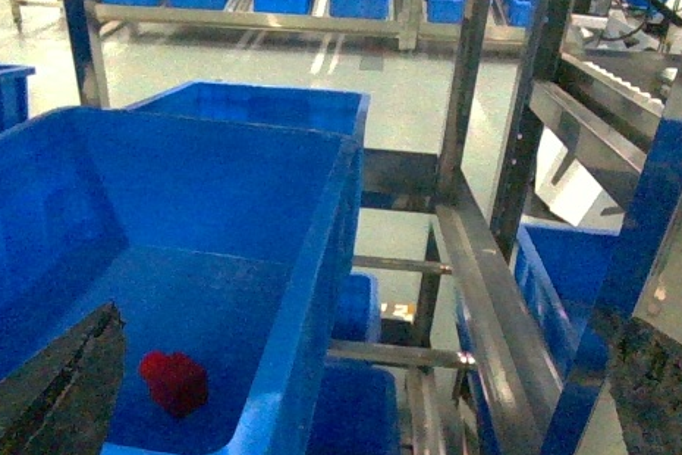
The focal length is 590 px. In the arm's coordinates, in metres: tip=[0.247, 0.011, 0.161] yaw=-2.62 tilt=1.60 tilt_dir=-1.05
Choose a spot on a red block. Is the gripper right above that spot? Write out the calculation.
Red block: at (175, 382)
Where the gripper would land: below the image
Gap right in the image ≈ -0.114 m
Gap up in the image ≈ 0.248 m
Image right, in the arm's axes = (cos(yaw), sin(yaw)) = (cos(-2.62), sin(-2.62)) = (-0.867, -0.498)
Image up, in the arm's axes = (-sin(yaw), cos(yaw)) = (0.498, -0.867)
Move = gap right * image right + gap up * image up = -0.114 * (-0.867, -0.498) + 0.248 * (0.498, -0.867) = (0.222, -0.158) m
Goal = tip + move = (0.247, 0.011) + (0.222, -0.158) = (0.469, -0.147) m
Distance to move = sqrt(0.222^2 + (-0.158)^2) = 0.272 m
Lined up (within 0.02 m)? 0.272 >= 0.02, so no
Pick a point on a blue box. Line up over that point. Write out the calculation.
Blue box: at (320, 272)
Where the gripper would land: below the image
Gap right in the image ≈ -0.005 m
Gap up in the image ≈ 0.231 m
Image right, in the arm's axes = (cos(yaw), sin(yaw)) = (cos(-2.62), sin(-2.62)) = (-0.867, -0.498)
Image up, in the arm's axes = (-sin(yaw), cos(yaw)) = (0.498, -0.867)
Move = gap right * image right + gap up * image up = -0.005 * (-0.867, -0.498) + 0.231 * (0.498, -0.867) = (0.119, -0.198) m
Goal = tip + move = (0.247, 0.011) + (0.119, -0.198) = (0.366, -0.187) m
Distance to move = sqrt(0.119^2 + (-0.198)^2) = 0.231 m
Lined up before the move (within 0.02 m)? 0.231 >= 0.02, so no
